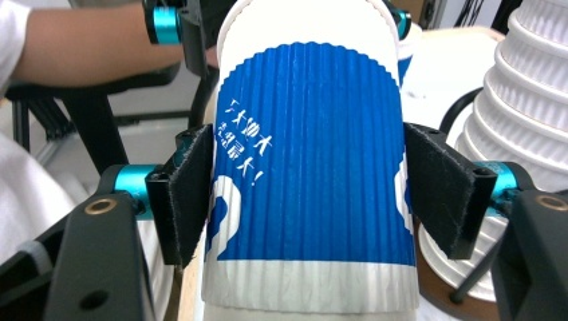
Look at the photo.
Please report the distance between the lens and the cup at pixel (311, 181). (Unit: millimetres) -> 67 mm
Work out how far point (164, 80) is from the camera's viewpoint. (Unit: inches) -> 15.6 in
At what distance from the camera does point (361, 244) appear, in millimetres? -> 64 mm
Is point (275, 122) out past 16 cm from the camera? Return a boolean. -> False
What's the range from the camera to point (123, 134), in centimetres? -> 144.1 cm
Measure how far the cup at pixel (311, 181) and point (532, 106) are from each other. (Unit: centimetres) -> 11.3 cm
